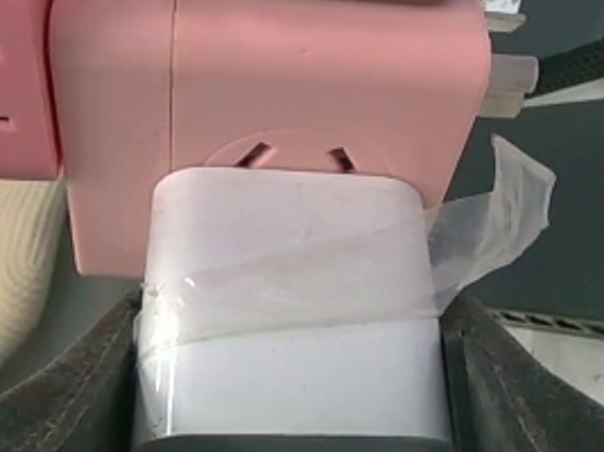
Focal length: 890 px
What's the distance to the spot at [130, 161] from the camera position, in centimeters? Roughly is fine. 13cm
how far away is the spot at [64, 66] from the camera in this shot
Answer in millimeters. 114mm
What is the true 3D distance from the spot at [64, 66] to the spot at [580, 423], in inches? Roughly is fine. 3in
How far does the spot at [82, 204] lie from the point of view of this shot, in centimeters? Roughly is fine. 14cm
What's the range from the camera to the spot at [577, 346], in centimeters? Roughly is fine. 36cm
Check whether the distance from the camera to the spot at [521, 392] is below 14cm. yes
